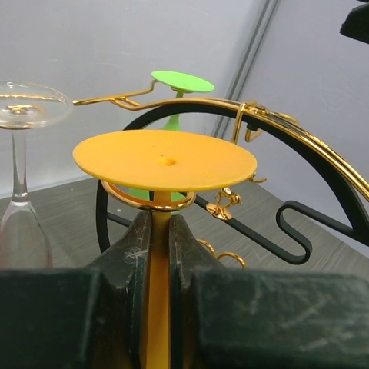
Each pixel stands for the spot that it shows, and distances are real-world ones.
distance from the point at (133, 106) to the point at (290, 101): 58 centimetres
estimated 3D distance, the point at (188, 71) to the point at (364, 185): 55 centimetres
deeper of the point at (235, 215) and the point at (364, 185): the point at (235, 215)
camera-to-point at (188, 71) distance: 67 centimetres
greater camera distance (the point at (363, 140), the point at (133, 106)): the point at (363, 140)
range to the point at (290, 101): 75 centimetres
the point at (363, 140) / the point at (235, 215) distance: 32 centimetres
